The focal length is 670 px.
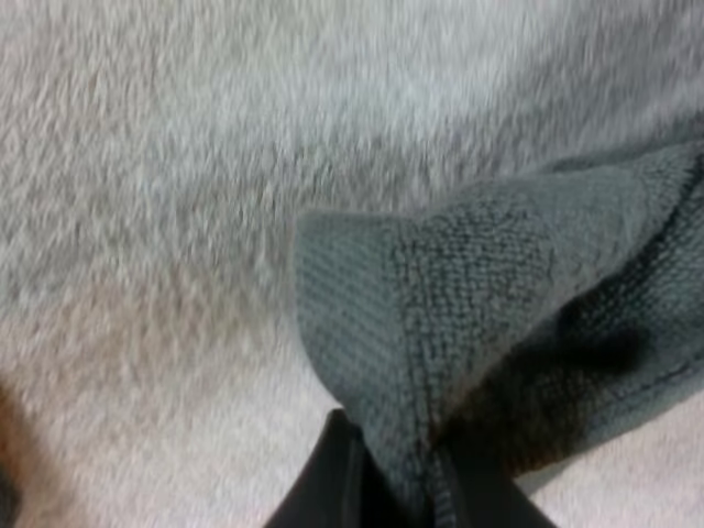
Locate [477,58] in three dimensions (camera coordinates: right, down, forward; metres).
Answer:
(0.041, -0.081, 0.252)

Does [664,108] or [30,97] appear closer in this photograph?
[30,97]

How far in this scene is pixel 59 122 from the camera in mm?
237

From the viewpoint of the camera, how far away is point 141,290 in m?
0.247

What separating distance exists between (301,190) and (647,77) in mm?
140

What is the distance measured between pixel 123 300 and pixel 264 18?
114 mm

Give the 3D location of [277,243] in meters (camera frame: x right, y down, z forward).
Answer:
(-0.034, -0.012, 0.251)

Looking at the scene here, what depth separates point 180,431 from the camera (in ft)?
0.835

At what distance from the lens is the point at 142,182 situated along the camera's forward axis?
243 mm

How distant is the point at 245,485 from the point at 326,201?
114mm

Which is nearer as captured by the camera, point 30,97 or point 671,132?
point 30,97

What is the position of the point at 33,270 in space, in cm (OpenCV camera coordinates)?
(-11.9, -0.2, 24.1)

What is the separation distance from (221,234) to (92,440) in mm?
90

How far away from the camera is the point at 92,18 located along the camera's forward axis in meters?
0.234

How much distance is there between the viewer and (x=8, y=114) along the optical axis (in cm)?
23.4

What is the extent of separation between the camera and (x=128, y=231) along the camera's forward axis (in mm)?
244

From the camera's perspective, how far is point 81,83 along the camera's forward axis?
0.774ft

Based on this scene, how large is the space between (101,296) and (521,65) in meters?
0.178

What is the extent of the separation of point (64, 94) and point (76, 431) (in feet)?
0.400

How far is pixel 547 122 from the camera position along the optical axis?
258 mm

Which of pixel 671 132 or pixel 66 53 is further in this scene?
pixel 671 132
